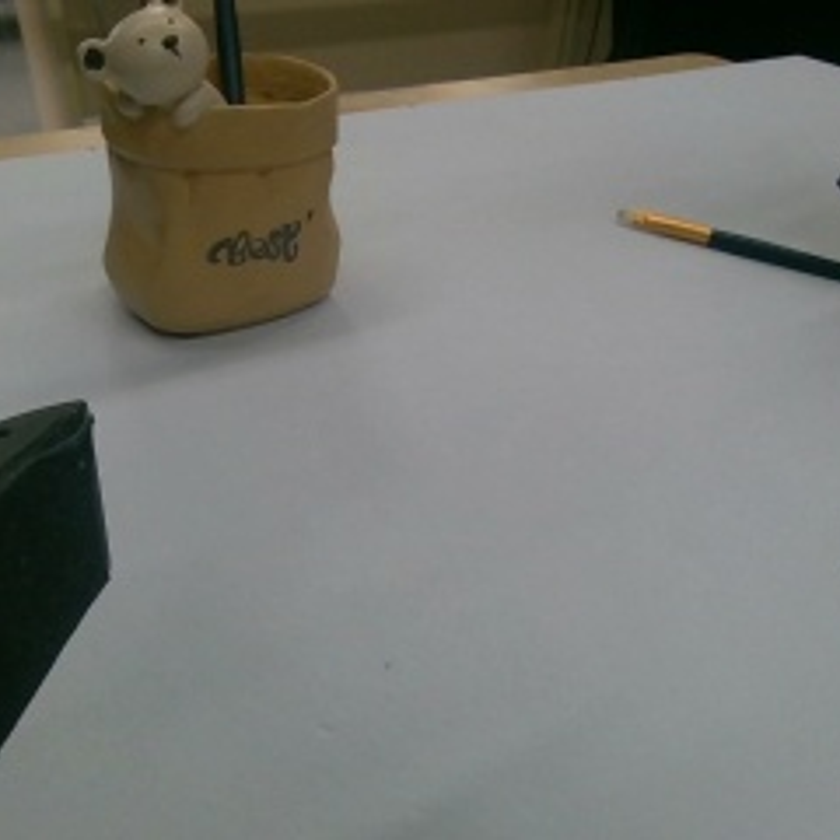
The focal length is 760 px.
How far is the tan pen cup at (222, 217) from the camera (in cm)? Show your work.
Physical span ≈ 7.0 cm
Opposite edges: (220, 110), (225, 327)
Span in the image = √((225 - 220)² + (327 - 110)²) = 217 px
Distance = focal length · physical span / span in the image = 760 · 7.0 / 217 = 24.5 cm
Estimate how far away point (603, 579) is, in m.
0.19
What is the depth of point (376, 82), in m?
1.74
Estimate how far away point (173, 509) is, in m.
0.20
